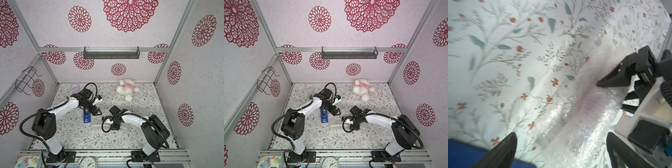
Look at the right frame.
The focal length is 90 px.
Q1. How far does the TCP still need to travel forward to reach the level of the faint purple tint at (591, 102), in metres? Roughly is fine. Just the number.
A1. 0.12

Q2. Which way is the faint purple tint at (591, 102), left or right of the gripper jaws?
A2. right

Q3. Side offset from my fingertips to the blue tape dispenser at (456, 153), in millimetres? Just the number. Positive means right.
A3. -158

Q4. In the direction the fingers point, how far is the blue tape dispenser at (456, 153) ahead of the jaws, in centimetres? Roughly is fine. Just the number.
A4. 2

